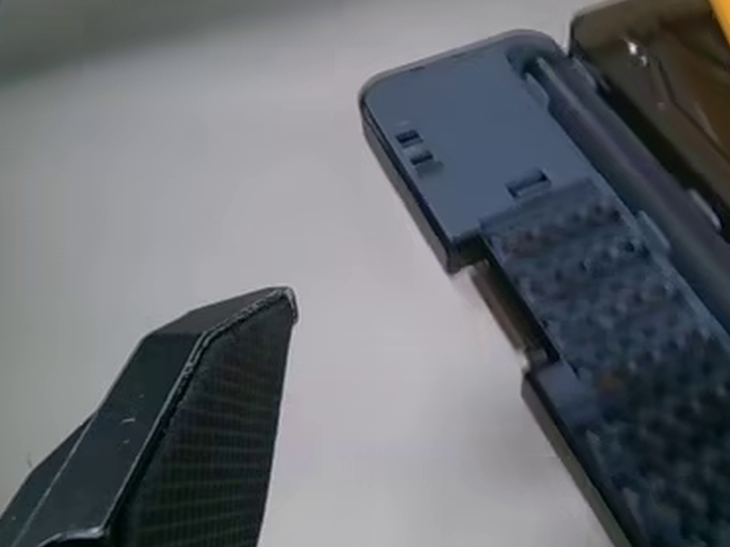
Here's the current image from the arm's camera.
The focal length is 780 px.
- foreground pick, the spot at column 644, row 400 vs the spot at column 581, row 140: The spot at column 644, row 400.
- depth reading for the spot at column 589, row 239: 9.4 in.
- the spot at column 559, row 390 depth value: 8.2 in.
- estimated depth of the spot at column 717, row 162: 9.8 in.
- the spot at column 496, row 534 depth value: 7.8 in.
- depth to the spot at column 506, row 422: 8.6 in.
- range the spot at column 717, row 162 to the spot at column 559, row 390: 4.1 in.
